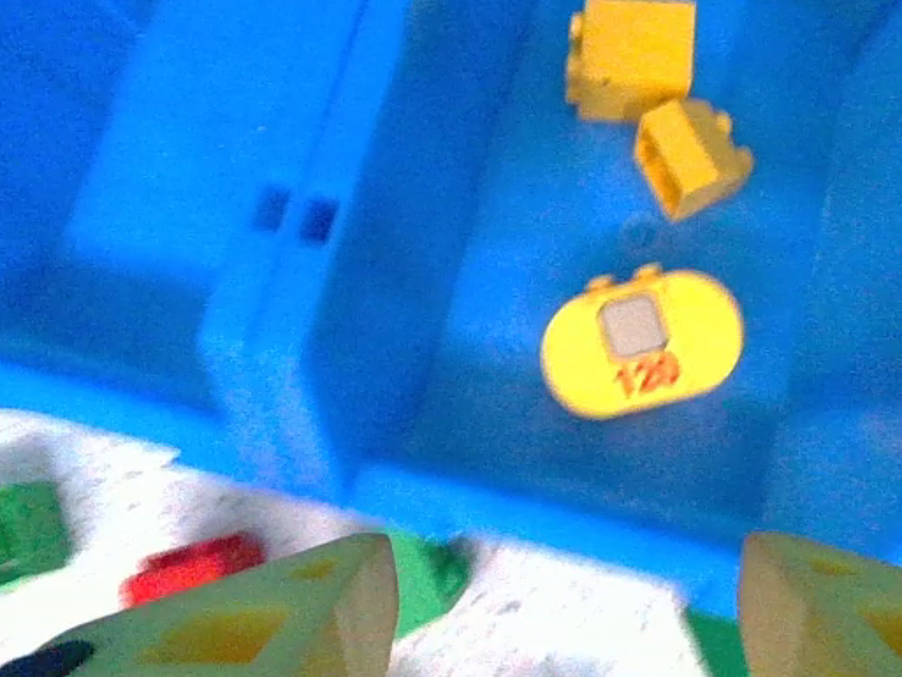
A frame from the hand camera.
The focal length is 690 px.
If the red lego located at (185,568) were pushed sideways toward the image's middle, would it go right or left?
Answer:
Right
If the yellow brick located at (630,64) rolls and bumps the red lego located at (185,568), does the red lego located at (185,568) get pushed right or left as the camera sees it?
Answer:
Left
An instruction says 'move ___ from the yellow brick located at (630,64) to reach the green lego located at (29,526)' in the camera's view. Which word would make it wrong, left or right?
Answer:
Right
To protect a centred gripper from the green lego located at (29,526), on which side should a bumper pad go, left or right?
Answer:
Left
